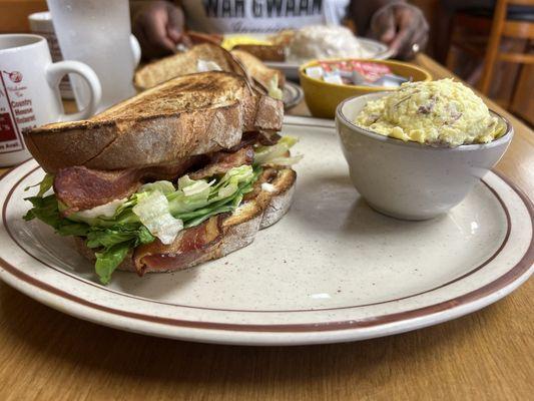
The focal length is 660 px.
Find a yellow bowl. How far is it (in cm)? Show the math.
Position in the image: (338, 92)
Endpoints: (305, 96), (425, 70)
Apparent span = √((425 − 305)² + (96 − 70)²) = 123 px
Real span ≈ 10.0 cm
Depth = focal length × real span ÷ apparent span = 660 × 10.0 ÷ 123 = 53.7 cm
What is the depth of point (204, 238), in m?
0.370
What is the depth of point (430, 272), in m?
0.370
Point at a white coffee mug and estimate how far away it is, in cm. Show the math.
Position in the image: (50, 36)
Endpoints: (37, 12), (70, 99)
Apparent span = √((70 − 37)² + (99 − 12)²) = 93 px
Real span ≈ 8.3 cm
Depth = focal length × real span ÷ apparent span = 660 × 8.3 ÷ 93 = 58.9 cm
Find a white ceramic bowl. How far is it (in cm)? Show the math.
Position in the image: (412, 166)
Endpoints: (344, 152), (482, 176)
Apparent span = √((482 − 344)² + (176 − 152)²) = 140 px
Real span ≈ 8.4 cm
Depth = focal length × real span ÷ apparent span = 660 × 8.4 ÷ 140 = 39.6 cm
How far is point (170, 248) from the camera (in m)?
0.361
